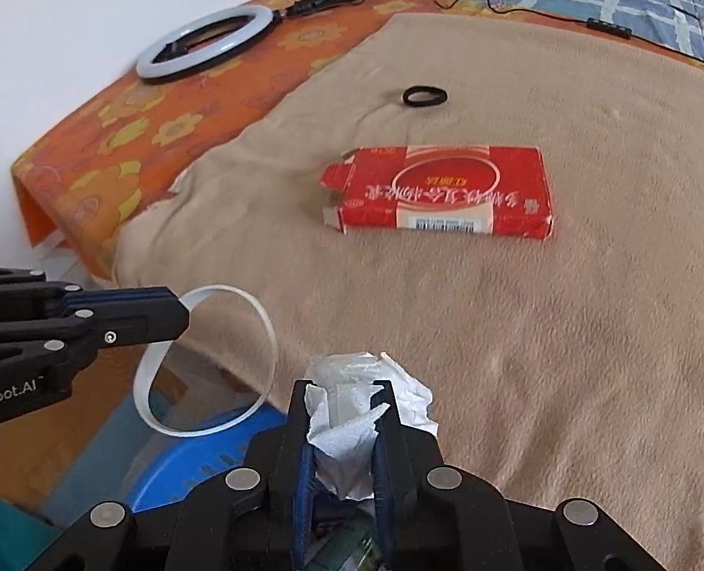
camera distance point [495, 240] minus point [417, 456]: 17.3 centimeters.
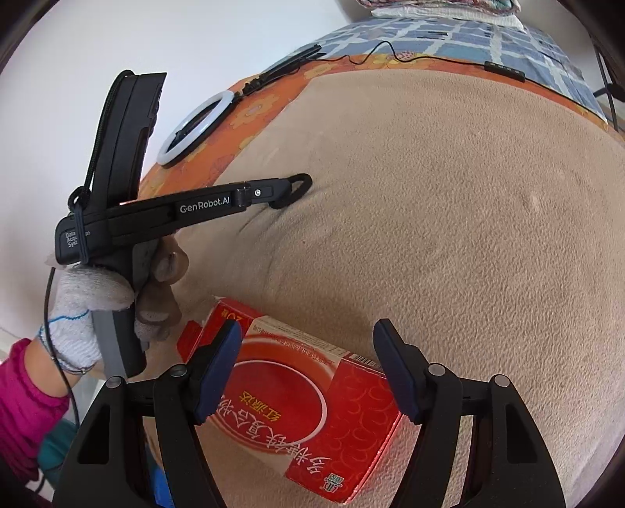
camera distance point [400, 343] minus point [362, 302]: -4.7 centimeters.
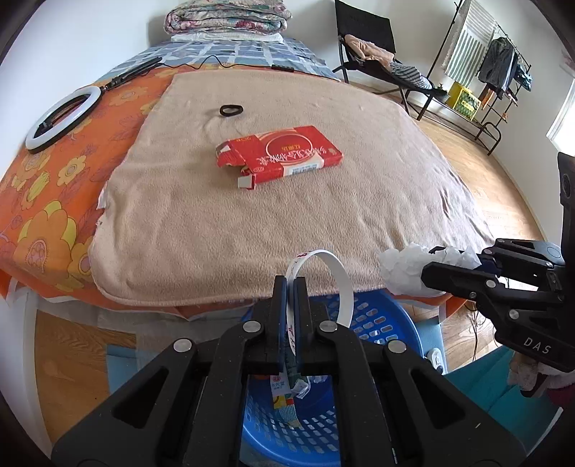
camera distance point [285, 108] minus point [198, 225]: 15.9 centimeters.
